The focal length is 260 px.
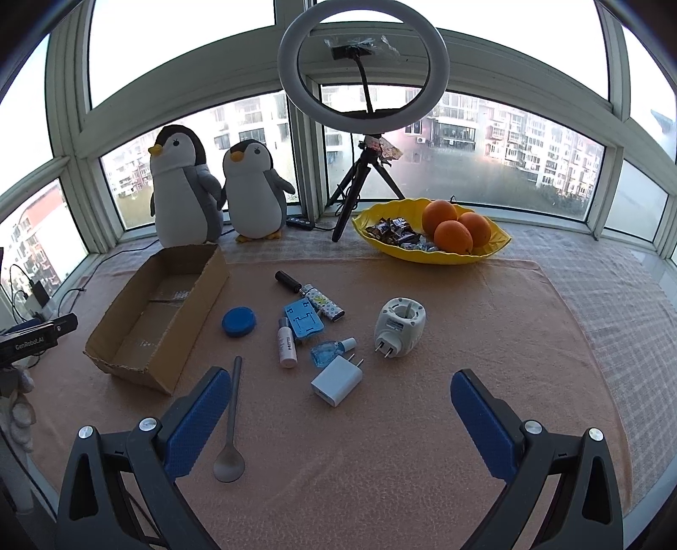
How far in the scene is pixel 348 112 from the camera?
366 millimetres

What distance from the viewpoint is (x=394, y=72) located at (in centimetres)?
34.9

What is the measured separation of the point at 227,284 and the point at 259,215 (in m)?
0.161

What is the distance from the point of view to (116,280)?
18.80 inches

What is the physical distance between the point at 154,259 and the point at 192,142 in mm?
258

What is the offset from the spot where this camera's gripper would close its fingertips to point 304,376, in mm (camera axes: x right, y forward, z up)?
(-44, 168, -61)

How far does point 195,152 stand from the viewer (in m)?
0.436

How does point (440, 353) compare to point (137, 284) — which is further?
point (137, 284)

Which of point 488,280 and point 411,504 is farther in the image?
point 488,280

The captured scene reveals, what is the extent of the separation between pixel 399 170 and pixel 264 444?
59.3cm

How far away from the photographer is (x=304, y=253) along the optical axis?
493mm

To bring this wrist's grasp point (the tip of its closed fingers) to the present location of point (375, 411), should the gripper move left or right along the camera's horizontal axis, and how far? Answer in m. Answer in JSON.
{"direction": "right", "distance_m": 0.037}

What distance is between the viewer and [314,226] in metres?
0.564

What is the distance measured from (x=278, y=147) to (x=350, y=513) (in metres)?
0.651

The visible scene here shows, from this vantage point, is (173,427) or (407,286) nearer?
(173,427)

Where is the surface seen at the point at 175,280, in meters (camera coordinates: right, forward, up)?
(-0.326, 0.445, 0.028)

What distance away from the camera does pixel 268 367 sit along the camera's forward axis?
0.307 meters

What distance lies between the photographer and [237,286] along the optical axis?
427mm

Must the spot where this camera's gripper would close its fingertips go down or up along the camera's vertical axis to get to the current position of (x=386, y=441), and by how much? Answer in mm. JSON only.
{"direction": "down", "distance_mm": 112}

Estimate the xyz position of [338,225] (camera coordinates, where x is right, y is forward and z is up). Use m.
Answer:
(-0.003, 0.503, 0.136)

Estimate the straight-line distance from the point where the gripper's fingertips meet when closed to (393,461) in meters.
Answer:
0.163

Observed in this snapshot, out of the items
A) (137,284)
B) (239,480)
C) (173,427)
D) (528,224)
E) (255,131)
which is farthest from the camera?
(528,224)

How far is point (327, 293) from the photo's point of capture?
40.2 centimetres

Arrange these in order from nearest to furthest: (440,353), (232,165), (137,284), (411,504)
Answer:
(411,504) → (440,353) → (137,284) → (232,165)

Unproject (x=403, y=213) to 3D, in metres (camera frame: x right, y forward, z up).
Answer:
(0.137, 0.532, 0.174)

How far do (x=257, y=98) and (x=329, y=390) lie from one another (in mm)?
578

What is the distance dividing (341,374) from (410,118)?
39.9cm
